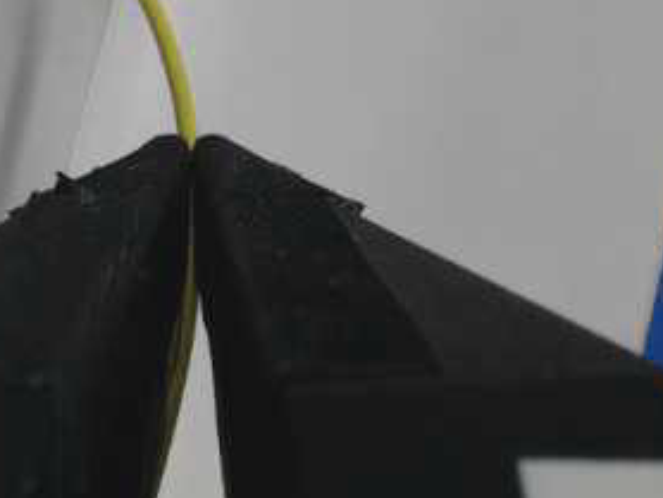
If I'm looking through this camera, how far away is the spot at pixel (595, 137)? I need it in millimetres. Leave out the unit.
225
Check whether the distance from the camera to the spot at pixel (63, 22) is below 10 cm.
No
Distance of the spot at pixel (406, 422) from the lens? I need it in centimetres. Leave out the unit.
7.5
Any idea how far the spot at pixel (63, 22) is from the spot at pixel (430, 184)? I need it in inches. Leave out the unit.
2.4
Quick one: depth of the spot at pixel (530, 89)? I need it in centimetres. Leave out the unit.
22.2
